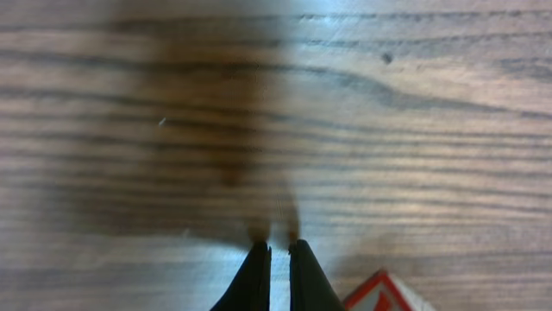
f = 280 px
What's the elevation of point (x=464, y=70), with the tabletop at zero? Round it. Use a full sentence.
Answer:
Relative to the tabletop, the height of point (x=464, y=70) is 0.00 meters.
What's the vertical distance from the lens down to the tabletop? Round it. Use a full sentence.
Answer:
The lens's height over the tabletop is 0.08 meters.
